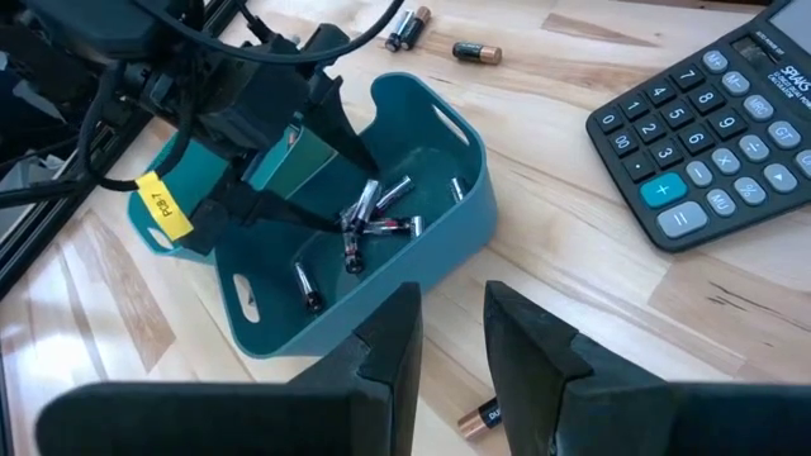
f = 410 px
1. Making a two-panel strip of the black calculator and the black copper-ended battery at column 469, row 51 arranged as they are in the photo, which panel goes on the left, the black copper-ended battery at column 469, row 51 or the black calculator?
the black copper-ended battery
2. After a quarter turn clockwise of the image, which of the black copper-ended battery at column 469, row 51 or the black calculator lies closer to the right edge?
the black copper-ended battery
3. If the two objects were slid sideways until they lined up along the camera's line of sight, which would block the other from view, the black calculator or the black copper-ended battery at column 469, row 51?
the black calculator
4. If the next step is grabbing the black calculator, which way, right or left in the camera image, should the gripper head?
right
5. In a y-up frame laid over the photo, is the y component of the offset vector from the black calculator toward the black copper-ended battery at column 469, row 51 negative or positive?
positive
